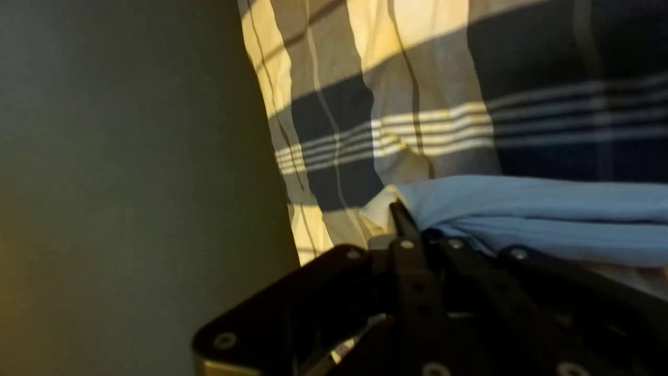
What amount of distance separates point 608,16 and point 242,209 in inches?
51.19

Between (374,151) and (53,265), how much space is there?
114.0 cm

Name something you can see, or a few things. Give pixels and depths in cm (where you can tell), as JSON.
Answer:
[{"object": "sheet", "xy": [522, 201]}, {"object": "bed cover", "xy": [438, 89], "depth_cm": 33.8}]

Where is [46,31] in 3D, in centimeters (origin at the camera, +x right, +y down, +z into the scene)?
(-95.8, -52.2, 126.4)

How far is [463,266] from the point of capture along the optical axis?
0.113 m

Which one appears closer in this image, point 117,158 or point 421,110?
point 421,110

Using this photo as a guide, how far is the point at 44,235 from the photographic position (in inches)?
44.50

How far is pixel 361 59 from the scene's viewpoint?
419 mm

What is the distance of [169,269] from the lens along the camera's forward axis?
1256mm

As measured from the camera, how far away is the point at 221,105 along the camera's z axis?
1456mm

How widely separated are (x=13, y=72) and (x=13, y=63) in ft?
0.101

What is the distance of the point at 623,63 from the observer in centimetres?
22.6

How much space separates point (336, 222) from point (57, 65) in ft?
4.077

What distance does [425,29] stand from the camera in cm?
32.6

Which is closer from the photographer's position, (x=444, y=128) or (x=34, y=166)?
(x=444, y=128)

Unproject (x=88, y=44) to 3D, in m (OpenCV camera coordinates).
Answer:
(-0.840, -0.490, 1.299)

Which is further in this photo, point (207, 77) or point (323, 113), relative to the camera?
point (207, 77)

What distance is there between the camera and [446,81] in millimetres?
328
